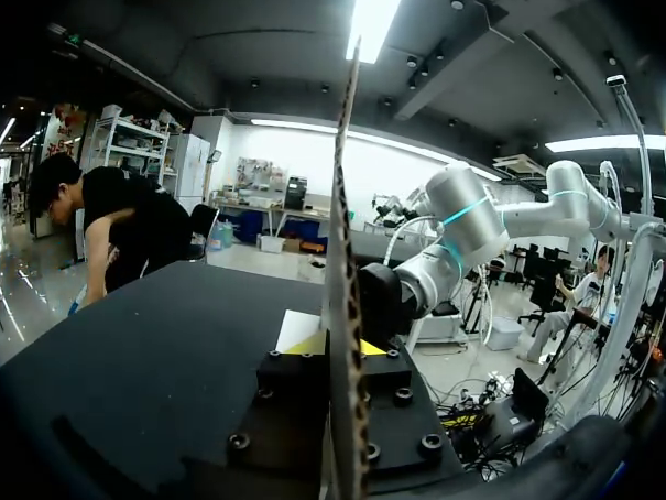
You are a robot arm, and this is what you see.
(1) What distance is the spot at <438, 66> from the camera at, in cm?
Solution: Around 200.4 centimetres
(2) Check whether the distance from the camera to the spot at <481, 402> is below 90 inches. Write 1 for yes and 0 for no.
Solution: 1
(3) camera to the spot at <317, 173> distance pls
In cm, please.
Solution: Around 464.0 centimetres
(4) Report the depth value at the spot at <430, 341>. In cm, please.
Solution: Around 171.2 centimetres
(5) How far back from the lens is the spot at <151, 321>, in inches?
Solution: Around 13.0 inches
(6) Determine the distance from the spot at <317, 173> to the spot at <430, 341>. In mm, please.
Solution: Around 3926 millimetres
